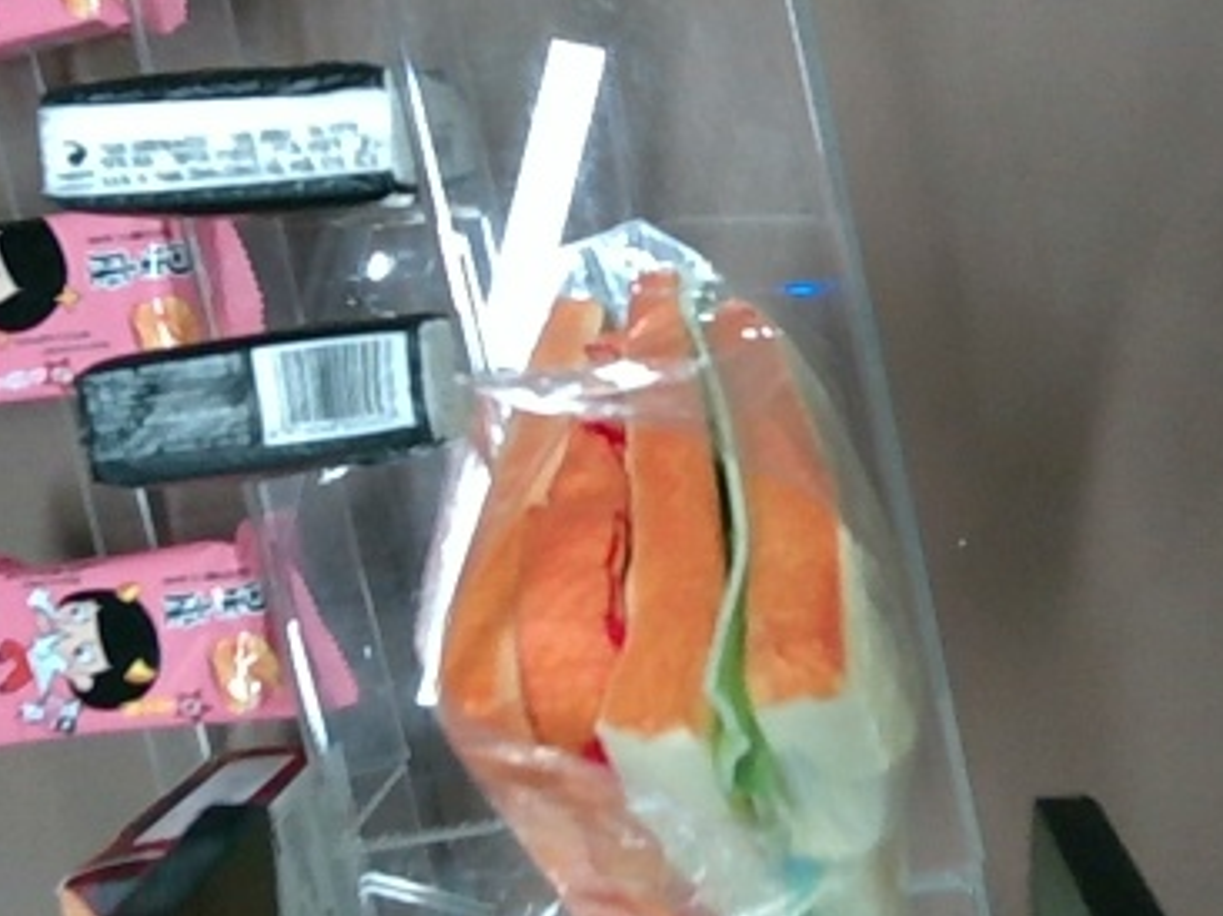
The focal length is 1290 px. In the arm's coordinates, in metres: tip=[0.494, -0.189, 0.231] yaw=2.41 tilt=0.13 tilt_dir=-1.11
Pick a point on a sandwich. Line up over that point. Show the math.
Sandwich: at (663, 683)
Where the gripper would land: (666, 812)
Error right in the picture ≈ 0.002 m
Error up in the picture ≈ 0.020 m
Picture right, in the arm's axes = (cos(yaw), sin(yaw)) = (cos(2.41), sin(2.41)) = (-0.744, 0.668)
Picture up, in the arm's axes = (-sin(yaw), cos(yaw)) = (-0.668, -0.744)
Move = error right × picture right + error up × picture up = 0.002 × (-0.744, 0.668) + 0.020 × (-0.668, -0.744) = (-0.015, -0.014) m
Target = tip + move = (0.494, -0.189) + (-0.015, -0.014) = (0.479, -0.203) m
Length of the move = √((-0.015)² + (-0.014)²) = 0.021 m
Lined up to begin with (within 0.02 m)? 0.021 ≥ 0.02, so no
